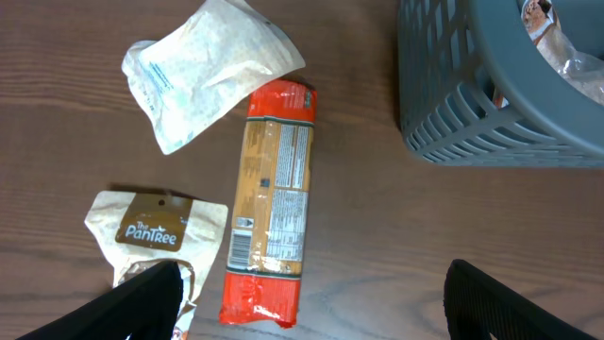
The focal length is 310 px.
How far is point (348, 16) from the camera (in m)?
0.422
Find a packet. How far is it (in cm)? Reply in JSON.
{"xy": [149, 228], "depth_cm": 34.8}
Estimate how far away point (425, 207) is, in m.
0.383
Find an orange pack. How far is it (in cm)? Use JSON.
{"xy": [260, 297], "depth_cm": 34.1}
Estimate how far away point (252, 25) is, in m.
0.379
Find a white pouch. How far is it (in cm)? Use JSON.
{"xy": [195, 71], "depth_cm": 37.2}
